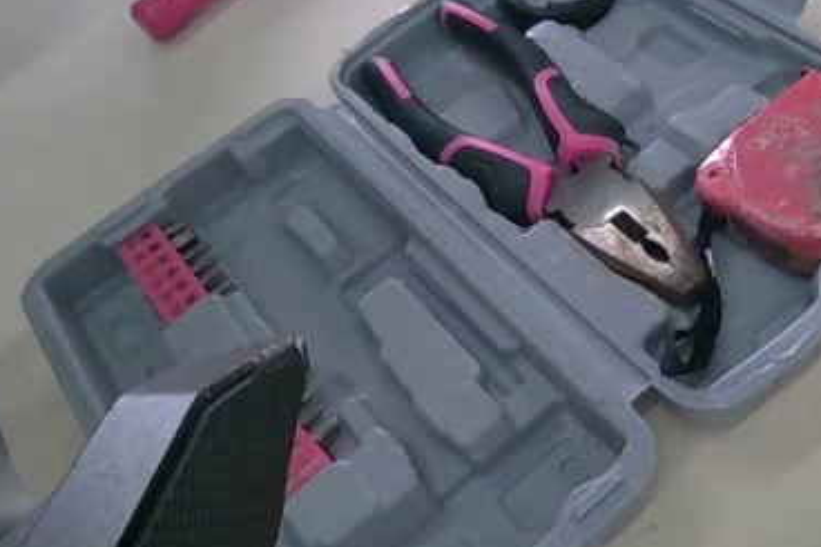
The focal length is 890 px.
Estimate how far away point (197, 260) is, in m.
0.298
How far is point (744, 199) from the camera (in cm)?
25.1
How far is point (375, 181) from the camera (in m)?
0.288
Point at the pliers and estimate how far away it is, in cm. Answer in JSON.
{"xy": [616, 219], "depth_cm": 26.3}
